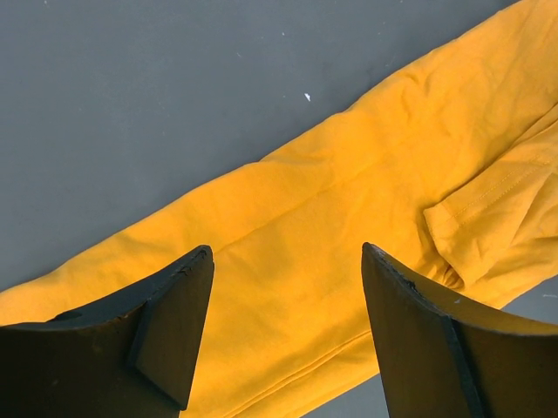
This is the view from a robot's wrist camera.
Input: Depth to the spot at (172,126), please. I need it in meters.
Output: 0.242 m
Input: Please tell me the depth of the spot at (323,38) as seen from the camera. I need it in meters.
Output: 0.256 m
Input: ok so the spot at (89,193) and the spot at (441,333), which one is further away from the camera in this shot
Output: the spot at (89,193)
